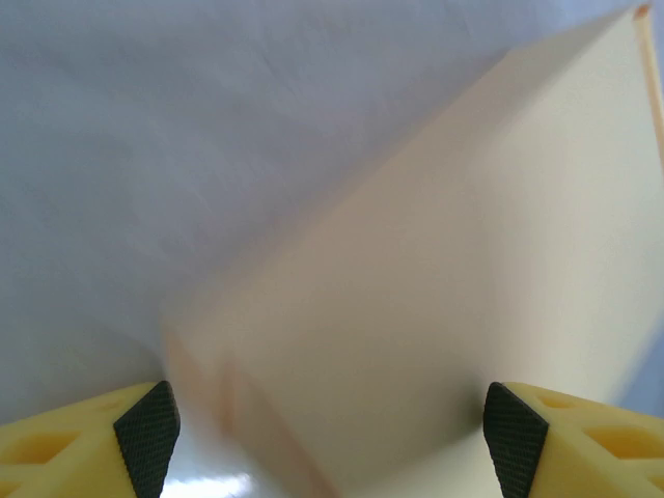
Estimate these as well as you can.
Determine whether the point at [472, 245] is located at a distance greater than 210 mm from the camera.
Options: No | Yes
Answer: No
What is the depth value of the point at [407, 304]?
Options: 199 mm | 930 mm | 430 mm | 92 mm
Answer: 92 mm
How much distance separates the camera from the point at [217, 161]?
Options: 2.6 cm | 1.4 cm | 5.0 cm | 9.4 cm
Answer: 9.4 cm
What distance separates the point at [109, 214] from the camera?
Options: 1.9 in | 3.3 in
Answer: 3.3 in
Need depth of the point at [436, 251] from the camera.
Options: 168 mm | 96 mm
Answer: 96 mm
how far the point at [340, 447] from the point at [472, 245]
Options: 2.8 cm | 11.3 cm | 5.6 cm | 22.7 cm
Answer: 5.6 cm
